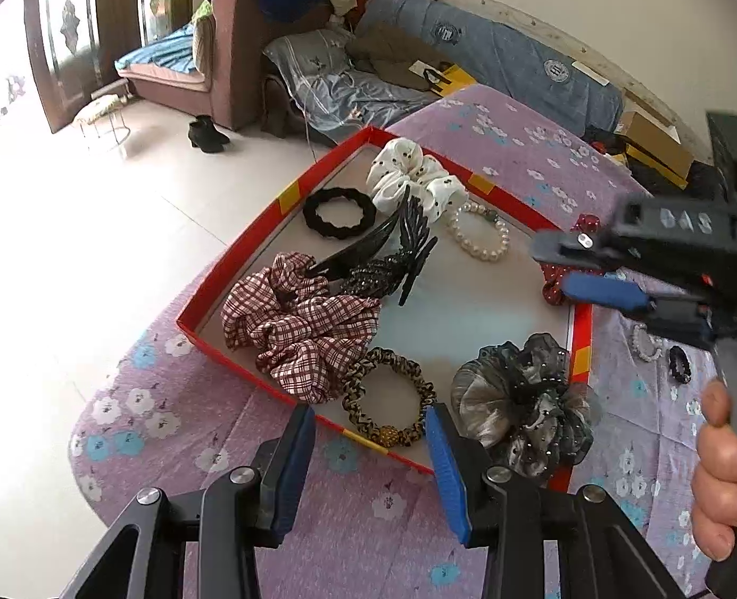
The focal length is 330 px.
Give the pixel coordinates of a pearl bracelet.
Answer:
(481, 230)

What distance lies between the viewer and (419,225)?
0.740 feet

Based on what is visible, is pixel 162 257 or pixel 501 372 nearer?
pixel 501 372

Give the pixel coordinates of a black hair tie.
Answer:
(680,363)

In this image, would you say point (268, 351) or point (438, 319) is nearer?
point (268, 351)

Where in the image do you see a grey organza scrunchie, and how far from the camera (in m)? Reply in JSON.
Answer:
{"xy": [529, 403], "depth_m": 0.174}

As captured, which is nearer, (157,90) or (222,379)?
(222,379)

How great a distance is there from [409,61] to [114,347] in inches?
69.85

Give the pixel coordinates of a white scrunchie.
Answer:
[412, 177]

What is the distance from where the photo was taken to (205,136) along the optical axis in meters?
1.417

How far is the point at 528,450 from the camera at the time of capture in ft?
0.503

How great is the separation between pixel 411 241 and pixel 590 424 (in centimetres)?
17.1

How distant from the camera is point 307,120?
1354 millimetres

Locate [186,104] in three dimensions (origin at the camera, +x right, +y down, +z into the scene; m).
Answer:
(-1.143, -1.268, 1.571)

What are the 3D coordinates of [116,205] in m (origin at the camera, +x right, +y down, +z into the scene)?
(-1.246, -0.498, 1.223)

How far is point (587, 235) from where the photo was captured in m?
0.131

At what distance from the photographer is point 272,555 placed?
0.134 meters

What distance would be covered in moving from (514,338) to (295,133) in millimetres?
1726

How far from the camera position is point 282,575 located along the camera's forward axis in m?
0.128

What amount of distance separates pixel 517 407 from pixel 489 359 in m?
0.035

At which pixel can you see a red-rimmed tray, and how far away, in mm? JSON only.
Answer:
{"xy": [239, 249], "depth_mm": 203}

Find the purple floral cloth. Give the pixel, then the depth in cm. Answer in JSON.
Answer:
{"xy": [507, 148], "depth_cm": 42.4}

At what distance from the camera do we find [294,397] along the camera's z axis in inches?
6.69
